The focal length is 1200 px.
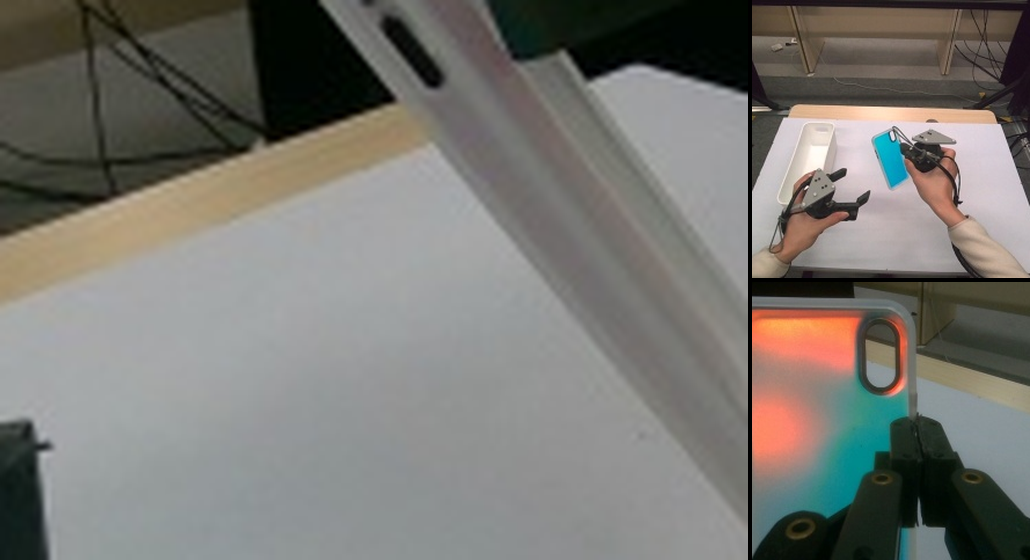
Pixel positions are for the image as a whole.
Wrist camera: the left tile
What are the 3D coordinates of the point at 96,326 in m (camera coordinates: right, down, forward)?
(-0.103, 0.018, 0.453)

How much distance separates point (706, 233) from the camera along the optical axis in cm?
50.3

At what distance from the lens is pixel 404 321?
44.8 centimetres

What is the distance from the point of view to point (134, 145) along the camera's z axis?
88.92 inches

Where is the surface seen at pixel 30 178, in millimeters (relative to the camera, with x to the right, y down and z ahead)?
(-634, -183, 2273)

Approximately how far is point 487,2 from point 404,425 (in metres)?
0.199

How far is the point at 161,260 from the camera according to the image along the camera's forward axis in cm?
49.7

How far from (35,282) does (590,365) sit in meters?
0.252

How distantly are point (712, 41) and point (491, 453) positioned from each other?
79.1 centimetres

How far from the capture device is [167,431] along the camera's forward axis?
1.281ft

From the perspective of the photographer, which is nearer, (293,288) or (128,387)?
(128,387)

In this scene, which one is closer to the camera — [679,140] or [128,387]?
[128,387]

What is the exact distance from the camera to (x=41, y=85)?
2195mm

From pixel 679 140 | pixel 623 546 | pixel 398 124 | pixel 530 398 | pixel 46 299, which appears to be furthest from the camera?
pixel 398 124

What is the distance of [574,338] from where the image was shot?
433 mm

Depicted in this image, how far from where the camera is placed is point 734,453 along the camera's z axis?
173mm

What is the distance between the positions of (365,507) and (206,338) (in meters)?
0.118
